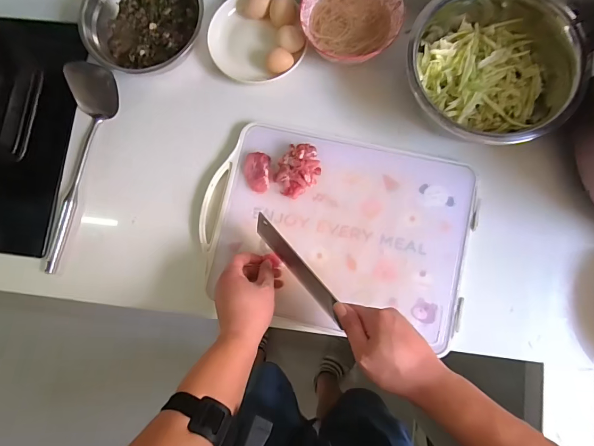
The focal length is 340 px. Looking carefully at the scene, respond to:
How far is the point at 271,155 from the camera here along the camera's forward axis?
0.583m

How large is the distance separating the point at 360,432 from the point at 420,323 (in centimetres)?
21.9

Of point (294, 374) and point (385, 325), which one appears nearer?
point (385, 325)

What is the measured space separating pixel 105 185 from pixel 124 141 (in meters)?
0.088

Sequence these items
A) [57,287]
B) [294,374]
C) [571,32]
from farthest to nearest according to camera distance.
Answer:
1. [294,374]
2. [57,287]
3. [571,32]

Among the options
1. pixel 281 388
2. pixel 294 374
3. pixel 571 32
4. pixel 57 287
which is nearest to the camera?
pixel 571 32

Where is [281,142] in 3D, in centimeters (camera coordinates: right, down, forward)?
(-2.7, -13.7, 58.2)

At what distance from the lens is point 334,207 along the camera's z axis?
0.574 m

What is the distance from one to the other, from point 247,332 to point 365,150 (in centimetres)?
34.8

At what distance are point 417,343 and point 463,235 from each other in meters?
0.249

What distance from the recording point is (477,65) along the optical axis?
54.5 cm

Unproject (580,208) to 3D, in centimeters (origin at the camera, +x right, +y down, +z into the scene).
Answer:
(43.7, -2.1, 54.0)

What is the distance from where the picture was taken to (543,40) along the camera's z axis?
59.7cm

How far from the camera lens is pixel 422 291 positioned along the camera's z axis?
21.74 inches

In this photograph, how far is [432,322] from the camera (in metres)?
0.548

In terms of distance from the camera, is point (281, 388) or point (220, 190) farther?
point (281, 388)

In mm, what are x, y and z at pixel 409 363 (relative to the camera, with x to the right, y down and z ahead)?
(120, 150, 368)

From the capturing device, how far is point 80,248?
0.602 m

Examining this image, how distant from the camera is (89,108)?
620mm

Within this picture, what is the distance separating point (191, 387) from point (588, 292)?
653mm

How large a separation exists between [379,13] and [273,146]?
287mm

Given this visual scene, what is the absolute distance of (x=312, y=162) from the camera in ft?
1.832
